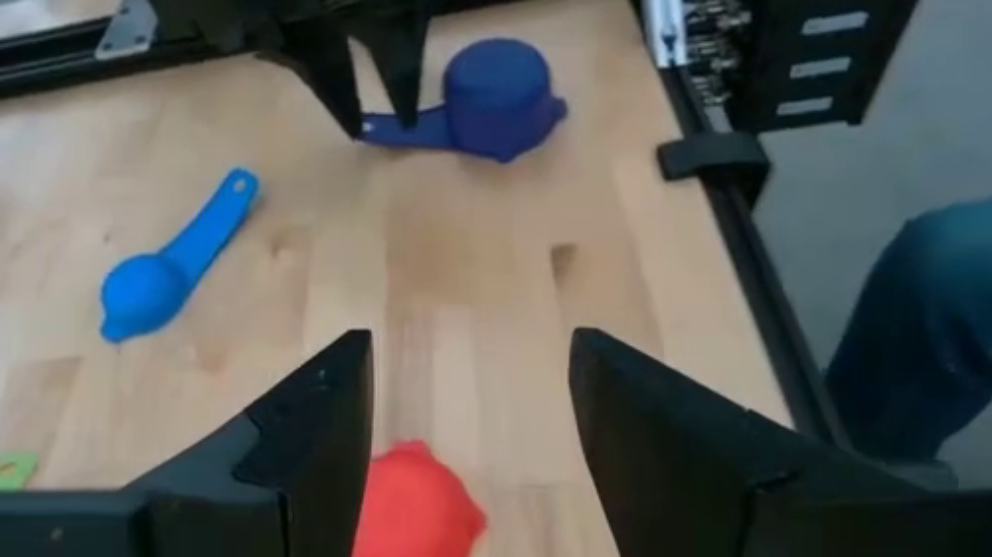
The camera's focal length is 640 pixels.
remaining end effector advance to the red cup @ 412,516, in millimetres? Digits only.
109
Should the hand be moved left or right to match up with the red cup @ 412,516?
left
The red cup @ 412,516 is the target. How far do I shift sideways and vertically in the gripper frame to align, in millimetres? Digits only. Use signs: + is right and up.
(-12, -132)
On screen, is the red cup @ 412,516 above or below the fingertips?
below
